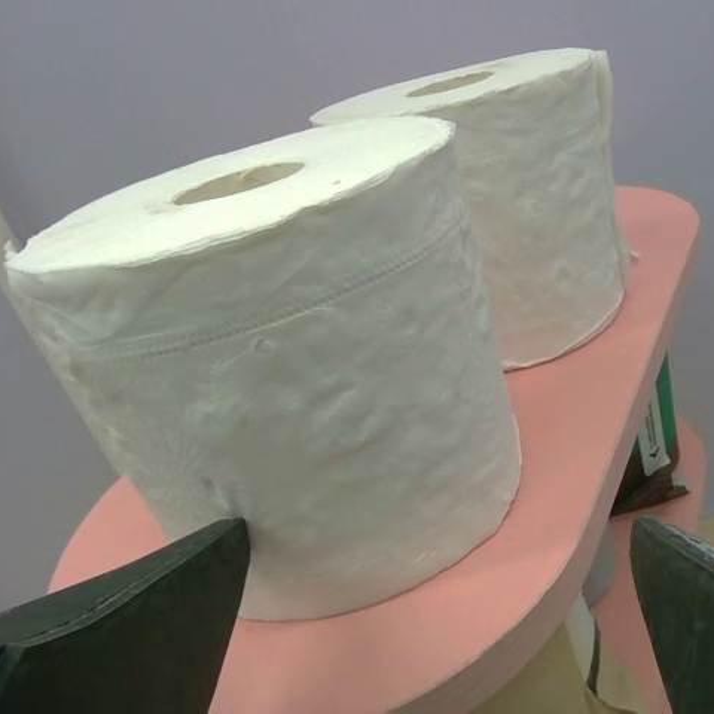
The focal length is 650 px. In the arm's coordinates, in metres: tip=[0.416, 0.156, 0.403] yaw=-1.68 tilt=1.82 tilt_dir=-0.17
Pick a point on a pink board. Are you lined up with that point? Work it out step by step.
Pink board: at (420, 653)
Spot straight below the gripper: (437, 524)
Offset right in the picture ≈ -0.011 m
Offset up in the picture ≈ -0.012 m
Picture right, in the arm's axes = (cos(yaw), sin(yaw)) = (cos(-1.68), sin(-1.68)) = (-0.109, -0.994)
Picture up, in the arm's axes = (-sin(yaw), cos(yaw)) = (0.994, -0.109)
Move = offset right · picture right + offset up · picture up = -0.011 · (-0.109, -0.994) + (-0.012) · (0.994, -0.109) = (-0.011, 0.012) m
Goal = tip + move = (0.416, 0.156) + (-0.011, 0.012) = (0.405, 0.168) m
Distance to move = √((-0.011)² + 0.012²) = 0.016 m
Lined up (within 0.02 m)? 0.016 < 0.02, so yes
